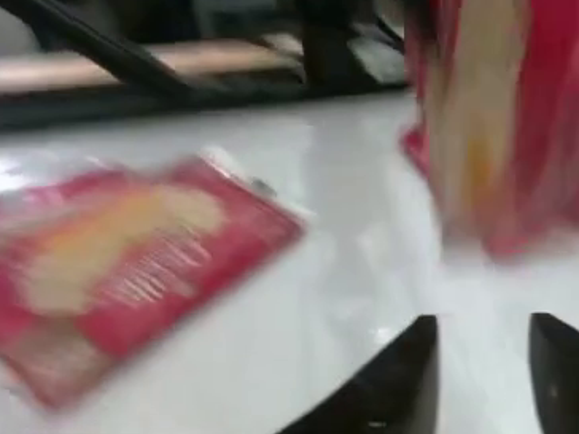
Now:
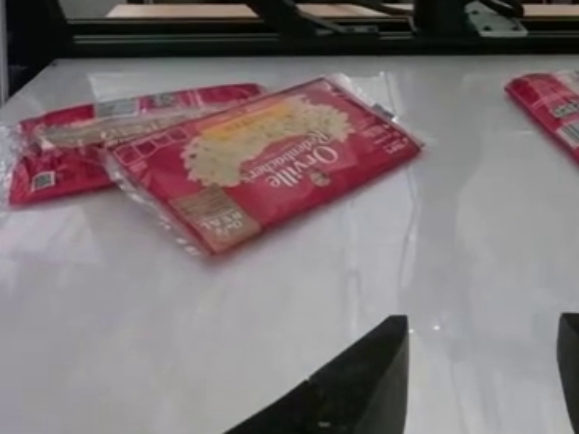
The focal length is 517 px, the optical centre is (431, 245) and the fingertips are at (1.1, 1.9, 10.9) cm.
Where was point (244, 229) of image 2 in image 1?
[90, 366]
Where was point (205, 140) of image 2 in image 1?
[53, 257]
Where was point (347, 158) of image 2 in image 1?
[218, 255]
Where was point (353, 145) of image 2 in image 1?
[226, 238]
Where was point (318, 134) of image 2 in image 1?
[187, 229]
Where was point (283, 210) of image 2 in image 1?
[140, 334]
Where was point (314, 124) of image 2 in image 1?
[182, 218]
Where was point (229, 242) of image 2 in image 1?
[73, 384]
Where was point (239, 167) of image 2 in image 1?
[90, 288]
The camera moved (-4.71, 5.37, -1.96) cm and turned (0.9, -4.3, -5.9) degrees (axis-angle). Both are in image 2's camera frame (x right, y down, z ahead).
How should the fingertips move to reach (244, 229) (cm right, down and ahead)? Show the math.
Same point in image 1: (90, 366)
Lens distortion: small
Without the rotation = (90, 366) rotated by (-0.9, 4.3, 5.9) degrees = (132, 337)
Parallax in x = 132 − 244 = -112 px
Pixels from centre = 132 − 431 = -299 px
Depth = (focal length × move right − pixels from centre × move ahead) ÷ parallax = (517 × (-4.71) − (-299) × (-1.96)) ÷ (-112) = (-2435.07 − 586.04) ÷ (-112) = -3021.11 ÷ (-112) = 27.0 cm
Right of the camera = (x − centre x) × depth ÷ focal length = (244 − 431) × 27.0 ÷ 517 = -9.8 cm
Down from the camera = (y − centre y) × depth ÷ focal length = (229 − 245) × 27.0 ÷ 517 = -0.8 cm
From the fingertips = (right, down, depth) − fingertips = (-9.8, -0.8, 27.0) − (1.1, 1.9, 10.9) = (-10.9, -2.7, 16.1) cm
Between the fingers? no
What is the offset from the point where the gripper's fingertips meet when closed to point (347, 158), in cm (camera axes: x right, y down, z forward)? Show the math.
Same point in image 1: (218, 255)
Lens distortion: small
Without the rotation = (218, 255) rotated by (-0.9, 4.3, 5.9) degrees = (262, 243)
Parallax in x = 262 − 347 = -85 px
Pixels from centre = 262 − 431 = -169 px
Depth = (focal length × move right − pixels from centre × move ahead) ÷ parallax = (517 × (-4.71) − (-169) × (-1.96)) ÷ (-85) = (-2435.07 − 331.24) ÷ (-85) = -2766.31 ÷ (-85) = 32.5 cm
Right of the camera = (x − centre x) × depth ÷ focal length = (347 − 431) × 32.5 ÷ 517 = -5.3 cm
Down from the camera = (y − centre y) × depth ÷ focal length = (158 − 245) × 32.5 ÷ 517 = -5.5 cm
From the fingertips = (right, down, depth) − fingertips = (-5.3, -5.5, 32.5) − (1.1, 1.9, 10.9) = (-6.4, -7.4, 21.6) cm
Between the fingers? no
